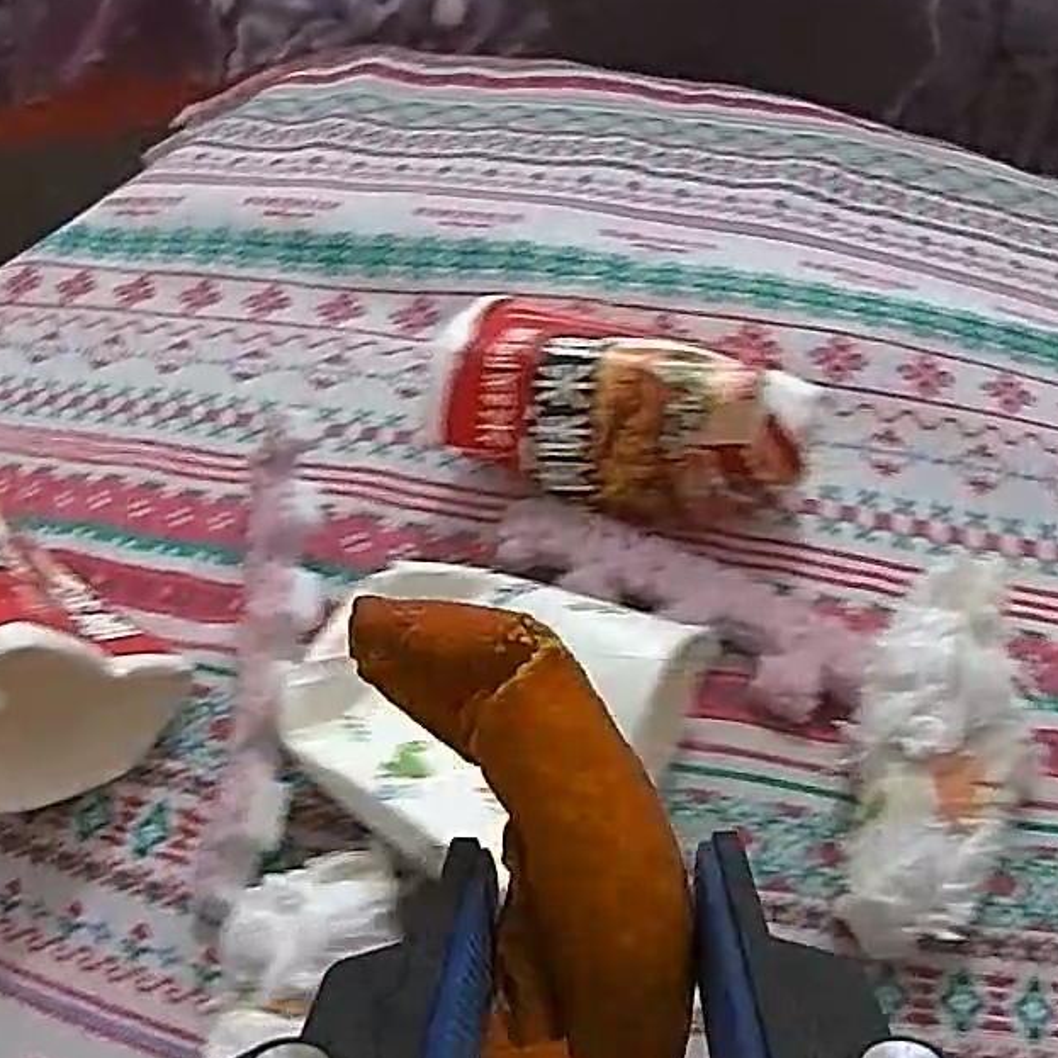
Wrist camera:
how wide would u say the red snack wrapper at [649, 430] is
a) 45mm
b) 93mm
a
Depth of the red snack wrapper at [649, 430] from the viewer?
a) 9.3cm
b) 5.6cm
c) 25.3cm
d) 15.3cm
c
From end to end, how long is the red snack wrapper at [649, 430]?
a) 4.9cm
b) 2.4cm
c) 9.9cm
c
